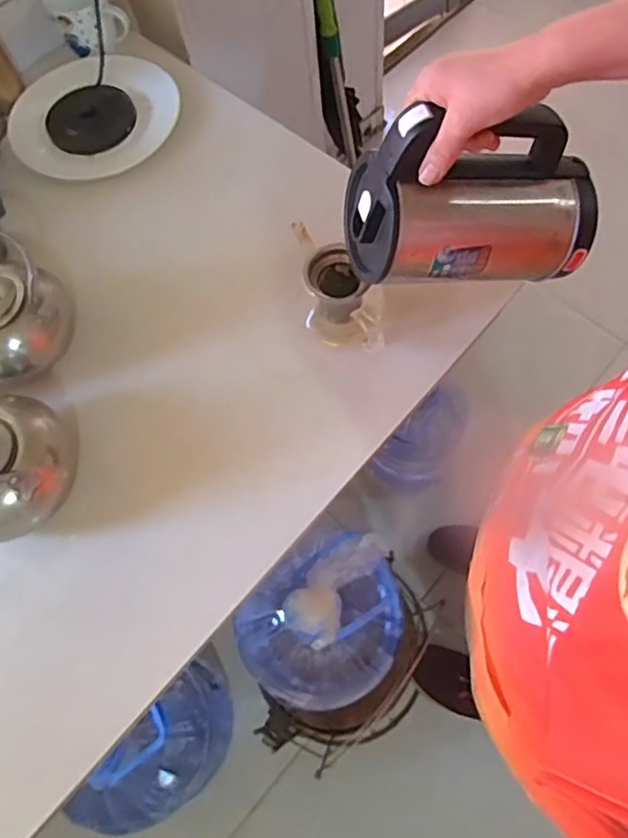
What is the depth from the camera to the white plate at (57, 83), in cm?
89.9
